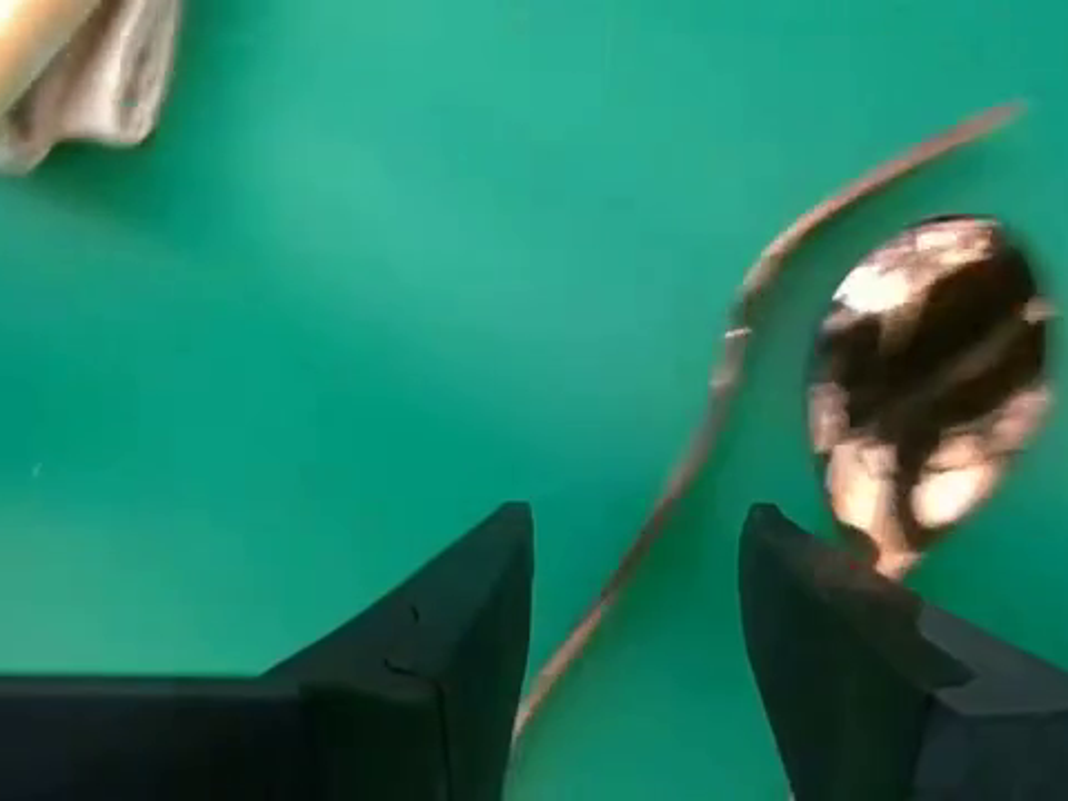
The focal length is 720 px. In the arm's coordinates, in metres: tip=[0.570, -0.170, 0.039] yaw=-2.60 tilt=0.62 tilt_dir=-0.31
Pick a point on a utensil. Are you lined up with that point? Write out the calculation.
Utensil: pixel (688, 455)
Spot straight below the gripper: (694, 514)
Offset right in the picture ~ -0.001 m
Offset up in the picture ~ 0.011 m
Picture right, in the arm's axes = (cos(yaw), sin(yaw)) = (cos(-2.60), sin(-2.60)) = (-0.857, -0.516)
Picture up, in the arm's axes = (-sin(yaw), cos(yaw)) = (0.516, -0.857)
Move = offset right * picture right + offset up * picture up = -0.001 * (-0.857, -0.516) + 0.011 * (0.516, -0.857) = (0.007, -0.009) m
Target = tip + move = (0.570, -0.170) + (0.007, -0.009) = (0.577, -0.179) m
Distance to move = sqrt(0.007**2 + (-0.009)**2) = 0.011 m
Lined up (within 0.02 m)? 0.011 < 0.02, so yes
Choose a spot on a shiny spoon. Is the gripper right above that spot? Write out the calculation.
Shiny spoon: pixel (933, 379)
Spot straight below the gripper: (694, 514)
Offset right in the picture ~ 0.042 m
Offset up in the picture ~ 0.023 m
Picture right, in the arm's axes = (cos(yaw), sin(yaw)) = (cos(-2.60), sin(-2.60)) = (-0.857, -0.516)
Picture up, in the arm's axes = (-sin(yaw), cos(yaw)) = (0.516, -0.857)
Move = offset right * picture right + offset up * picture up = 0.042 * (-0.857, -0.516) + 0.023 * (0.516, -0.857) = (-0.024, -0.041) m
Target = tip + move = (0.570, -0.170) + (-0.024, -0.041) = (0.546, -0.211) m
Distance to move = sqrt((-0.024)**2 + (-0.041)**2) = 0.048 m
Lined up (within 0.02 m)? 0.048 >= 0.02, so no
